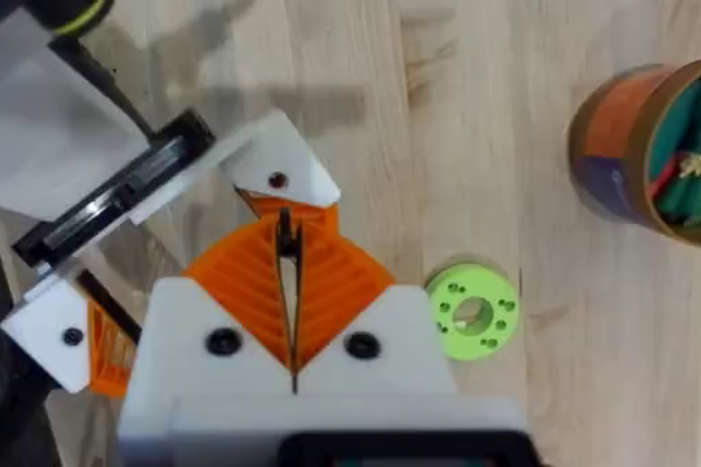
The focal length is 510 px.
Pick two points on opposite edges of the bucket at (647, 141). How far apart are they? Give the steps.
Real size ≈ 13.1 cm
Edges: (641, 67), (641, 225)
Apparent size = 225 - 67 = 158 px
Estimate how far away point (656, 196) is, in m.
0.396
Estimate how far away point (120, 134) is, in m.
0.207
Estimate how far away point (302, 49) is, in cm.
40.9
